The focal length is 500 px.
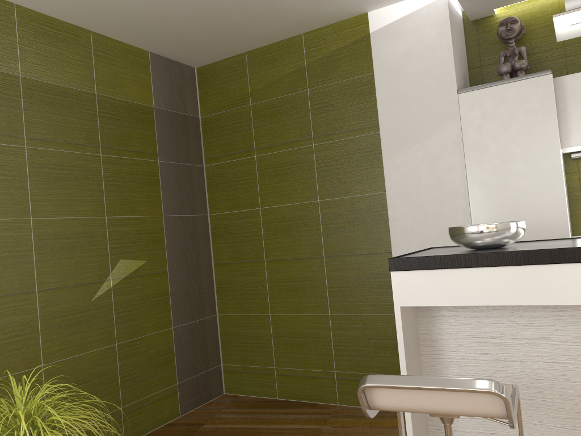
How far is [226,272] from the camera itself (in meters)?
4.16

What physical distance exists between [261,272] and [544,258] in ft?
8.23

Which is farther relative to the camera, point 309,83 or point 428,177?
point 309,83

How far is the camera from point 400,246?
3.41 meters

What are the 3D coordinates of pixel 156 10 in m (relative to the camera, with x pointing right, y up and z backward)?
(-0.84, 1.31, -3.17)

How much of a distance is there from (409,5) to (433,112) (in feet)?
2.42

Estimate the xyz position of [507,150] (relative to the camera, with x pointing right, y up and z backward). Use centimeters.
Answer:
(132, 41, -306)

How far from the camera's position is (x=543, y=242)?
2235mm

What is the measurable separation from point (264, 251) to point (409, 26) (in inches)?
76.0

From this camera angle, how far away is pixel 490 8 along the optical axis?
3415 millimetres

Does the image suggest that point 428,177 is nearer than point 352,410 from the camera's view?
Yes

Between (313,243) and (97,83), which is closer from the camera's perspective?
(97,83)

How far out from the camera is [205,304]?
4085mm

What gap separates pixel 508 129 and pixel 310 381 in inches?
87.9

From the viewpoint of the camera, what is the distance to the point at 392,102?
3.42 m

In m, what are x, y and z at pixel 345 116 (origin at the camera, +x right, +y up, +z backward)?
(0.39, 0.73, -3.59)

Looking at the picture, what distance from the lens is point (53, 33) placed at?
10.3 feet

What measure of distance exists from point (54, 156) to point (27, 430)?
1.88 m

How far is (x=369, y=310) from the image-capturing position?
11.6 ft

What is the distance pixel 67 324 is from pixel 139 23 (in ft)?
6.50

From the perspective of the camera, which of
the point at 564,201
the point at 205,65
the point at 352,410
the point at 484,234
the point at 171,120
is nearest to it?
the point at 484,234

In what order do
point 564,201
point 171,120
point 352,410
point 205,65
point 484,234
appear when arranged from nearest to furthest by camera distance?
point 484,234 < point 564,201 < point 352,410 < point 171,120 < point 205,65

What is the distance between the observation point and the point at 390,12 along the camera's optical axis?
341 cm
